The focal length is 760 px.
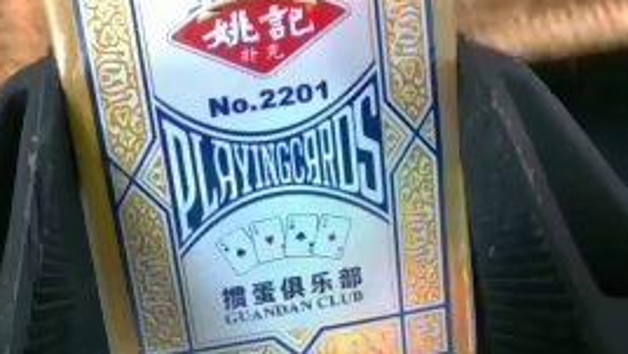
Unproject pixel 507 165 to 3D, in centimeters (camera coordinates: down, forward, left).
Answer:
(-0.2, 9.8, -2.3)

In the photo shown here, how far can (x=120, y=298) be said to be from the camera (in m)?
0.11

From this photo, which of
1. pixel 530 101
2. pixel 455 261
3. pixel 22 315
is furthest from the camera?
pixel 455 261

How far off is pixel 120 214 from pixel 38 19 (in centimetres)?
13.6

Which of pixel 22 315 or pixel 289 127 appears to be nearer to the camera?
pixel 22 315

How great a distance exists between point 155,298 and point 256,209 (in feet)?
0.07

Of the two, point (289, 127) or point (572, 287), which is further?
point (289, 127)

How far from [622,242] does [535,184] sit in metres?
0.01

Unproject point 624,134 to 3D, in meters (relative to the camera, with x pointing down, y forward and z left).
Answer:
(-0.014, 0.248, -0.094)

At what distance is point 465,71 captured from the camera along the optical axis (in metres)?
0.11

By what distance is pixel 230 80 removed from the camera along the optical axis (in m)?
0.11

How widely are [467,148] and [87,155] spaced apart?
0.06m

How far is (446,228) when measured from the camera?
0.398 ft

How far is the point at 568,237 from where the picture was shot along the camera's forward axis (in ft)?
0.28

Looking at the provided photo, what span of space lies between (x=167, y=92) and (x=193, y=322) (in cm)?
3.6

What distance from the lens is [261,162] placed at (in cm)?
11.0

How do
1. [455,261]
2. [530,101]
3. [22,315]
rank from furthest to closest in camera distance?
[455,261] → [530,101] → [22,315]

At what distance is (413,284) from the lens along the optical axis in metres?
0.12

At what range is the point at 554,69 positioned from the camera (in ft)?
0.80

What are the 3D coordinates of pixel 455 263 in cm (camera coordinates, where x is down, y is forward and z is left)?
(1.3, 12.4, -2.1)

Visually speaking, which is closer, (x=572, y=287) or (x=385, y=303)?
(x=572, y=287)

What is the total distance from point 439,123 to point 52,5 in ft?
0.19

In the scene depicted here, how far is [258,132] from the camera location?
0.357 ft
